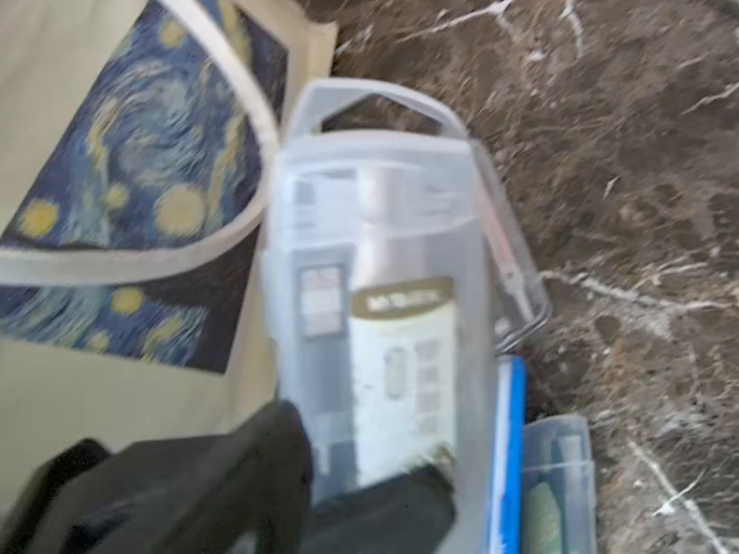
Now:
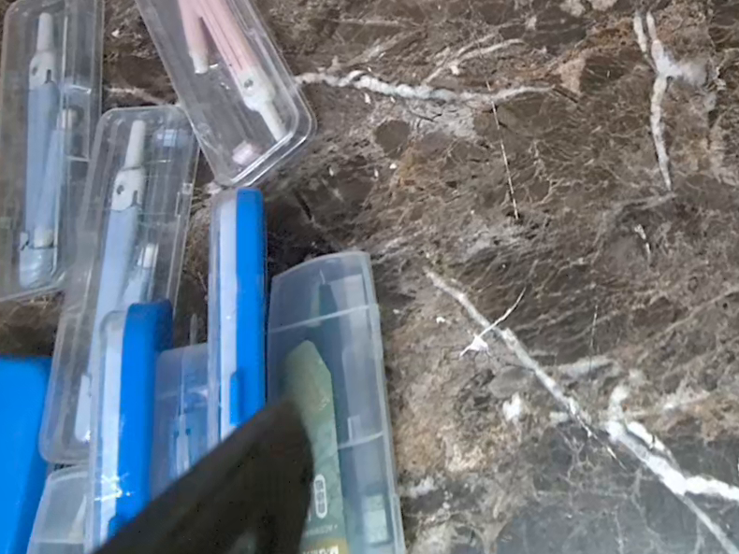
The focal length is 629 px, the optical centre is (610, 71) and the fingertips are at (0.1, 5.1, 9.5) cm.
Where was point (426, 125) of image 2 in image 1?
[632, 322]
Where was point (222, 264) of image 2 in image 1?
[498, 410]
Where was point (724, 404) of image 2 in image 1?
out of view
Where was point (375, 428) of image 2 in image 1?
out of view
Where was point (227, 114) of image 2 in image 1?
[493, 296]
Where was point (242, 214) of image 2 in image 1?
[513, 377]
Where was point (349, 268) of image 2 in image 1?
[573, 429]
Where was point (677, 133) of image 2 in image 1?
out of view
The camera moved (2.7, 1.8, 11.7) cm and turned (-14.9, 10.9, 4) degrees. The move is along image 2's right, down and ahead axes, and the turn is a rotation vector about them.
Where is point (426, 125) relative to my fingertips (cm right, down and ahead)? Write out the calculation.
Match in image 1: (632, 322)
Lens distortion: small
Corrected for the turn = (632, 322) rotated by (14.9, -10.9, -4) degrees = (525, 150)
Disparity in x = 525 - 426 = 99 px
Pixels from centre = 525 - 610 = -85 px
Depth = (focal length * move right - pixels from centre * move ahead) / disparity = (629 * 2.7 - (-85) * 11.7) / 99 = (1698.3 - (-994.5)) / 99 = 2692.8 / 99 = 27.2 cm
Right of the camera = (x - centre x) * depth / focal length = (426 - 610) * 27.2 / 629 = -8.0 cm
Down from the camera = (y - centre y) * depth / focal length = (125 - 71) * 27.2 / 629 = 2.3 cm
From the fingertips = (right, down, depth) - fingertips = (-8.0, 2.3, 27.2) - (0.1, 5.1, 9.5) = (-8.1, -2.8, 17.7) cm
Between the fingers? no
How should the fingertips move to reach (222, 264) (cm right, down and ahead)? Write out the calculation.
Match in image 1: (498, 410)
Lens distortion: small
Corrected for the turn = (498, 410) rotated by (14.9, -10.9, -4) degrees = (404, 242)
Disparity in x = 404 - 222 = 182 px
Pixels from centre = 404 - 610 = -206 px
Depth = (focal length * move right - pixels from centre * move ahead) / disparity = (629 * 2.7 - (-206) * 11.7) / 182 = (1698.3 - (-2410.2)) / 182 = 4108.5 / 182 = 22.6 cm
Right of the camera ~ -14.0 cm
Down from the camera ~ 6.5 cm
From the fingertips = (right, down, depth) - fingertips = (-14.0, 6.5, 22.6) - (0.1, 5.1, 9.5) = (-14.1, 1.4, 13.1) cm
Between the fingers? no
